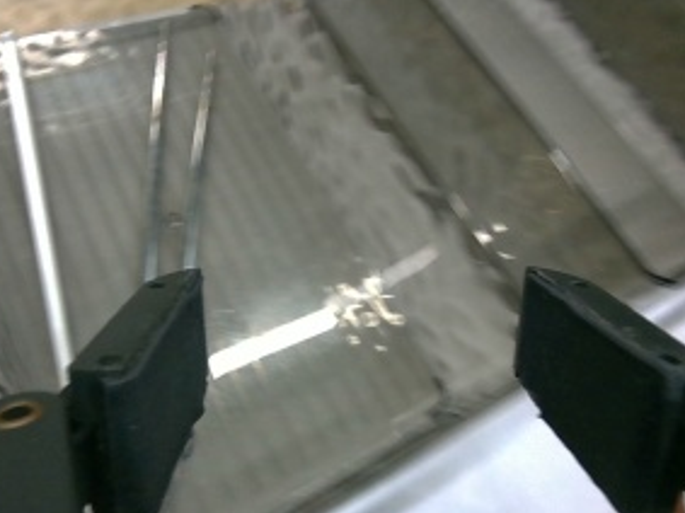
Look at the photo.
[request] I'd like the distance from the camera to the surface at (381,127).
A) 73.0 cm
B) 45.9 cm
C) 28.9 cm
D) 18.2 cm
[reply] C) 28.9 cm
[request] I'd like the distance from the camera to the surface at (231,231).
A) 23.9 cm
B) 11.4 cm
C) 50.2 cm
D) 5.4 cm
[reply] A) 23.9 cm
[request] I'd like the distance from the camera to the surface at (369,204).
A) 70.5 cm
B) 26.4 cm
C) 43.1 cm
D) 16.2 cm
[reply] B) 26.4 cm
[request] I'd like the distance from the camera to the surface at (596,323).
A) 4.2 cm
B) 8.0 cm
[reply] B) 8.0 cm
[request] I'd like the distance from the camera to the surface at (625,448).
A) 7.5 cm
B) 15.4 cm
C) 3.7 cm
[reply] A) 7.5 cm
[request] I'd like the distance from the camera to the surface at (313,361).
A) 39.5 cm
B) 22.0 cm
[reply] B) 22.0 cm
